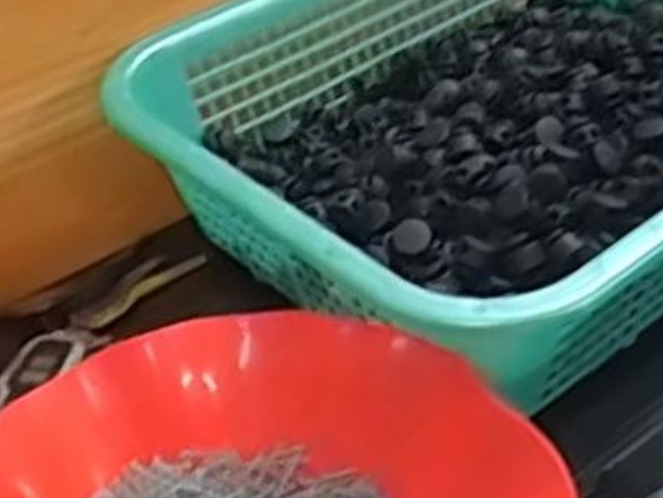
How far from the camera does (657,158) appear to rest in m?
0.513

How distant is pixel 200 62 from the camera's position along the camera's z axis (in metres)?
0.626

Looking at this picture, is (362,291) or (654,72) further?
(654,72)

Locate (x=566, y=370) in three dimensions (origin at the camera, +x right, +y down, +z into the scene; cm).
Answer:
(10.2, 5.3, 49.3)

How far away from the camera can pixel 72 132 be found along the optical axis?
0.619 m

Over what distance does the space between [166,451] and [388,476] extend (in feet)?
0.304

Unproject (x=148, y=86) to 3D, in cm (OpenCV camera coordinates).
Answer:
(-9.2, -8.2, 58.5)

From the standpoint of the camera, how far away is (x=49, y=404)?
455 millimetres

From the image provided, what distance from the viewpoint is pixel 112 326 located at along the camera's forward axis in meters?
0.597

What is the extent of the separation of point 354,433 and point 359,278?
2.55 inches

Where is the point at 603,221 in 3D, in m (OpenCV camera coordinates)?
(0.114, -0.012, 0.474)

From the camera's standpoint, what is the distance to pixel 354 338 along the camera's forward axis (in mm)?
460

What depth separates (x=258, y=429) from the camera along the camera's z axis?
477 millimetres

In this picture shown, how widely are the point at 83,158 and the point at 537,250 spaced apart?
26.4cm

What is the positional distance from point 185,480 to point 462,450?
11.4cm

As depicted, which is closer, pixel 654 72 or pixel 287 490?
pixel 287 490

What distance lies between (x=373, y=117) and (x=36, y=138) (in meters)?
0.185

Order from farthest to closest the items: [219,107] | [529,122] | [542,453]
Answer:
[219,107]
[529,122]
[542,453]

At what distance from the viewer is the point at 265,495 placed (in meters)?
0.468

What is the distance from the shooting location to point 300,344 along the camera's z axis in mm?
470

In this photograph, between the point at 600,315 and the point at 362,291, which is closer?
the point at 362,291

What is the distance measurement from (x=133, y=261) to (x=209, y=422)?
16.3 centimetres

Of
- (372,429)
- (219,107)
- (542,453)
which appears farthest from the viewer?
(219,107)
